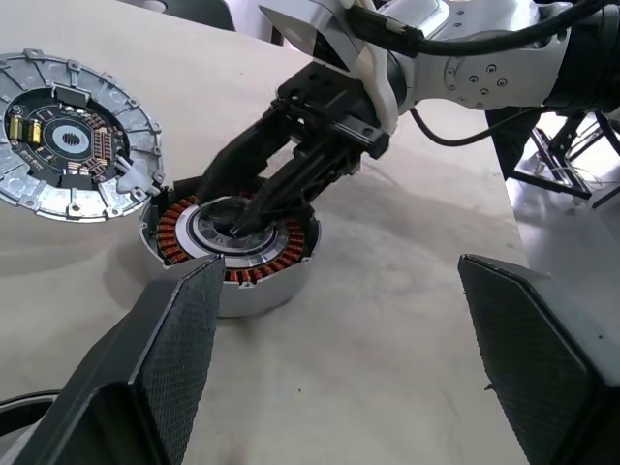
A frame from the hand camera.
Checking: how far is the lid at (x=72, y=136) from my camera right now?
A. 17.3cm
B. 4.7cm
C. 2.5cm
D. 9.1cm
A
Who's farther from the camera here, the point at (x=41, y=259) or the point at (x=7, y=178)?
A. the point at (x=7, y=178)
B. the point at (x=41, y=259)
B
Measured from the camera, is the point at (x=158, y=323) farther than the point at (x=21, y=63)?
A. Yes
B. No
B
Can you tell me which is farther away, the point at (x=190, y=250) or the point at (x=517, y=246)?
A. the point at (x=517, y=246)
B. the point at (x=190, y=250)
A
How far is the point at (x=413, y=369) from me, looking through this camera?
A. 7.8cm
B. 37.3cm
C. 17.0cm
C
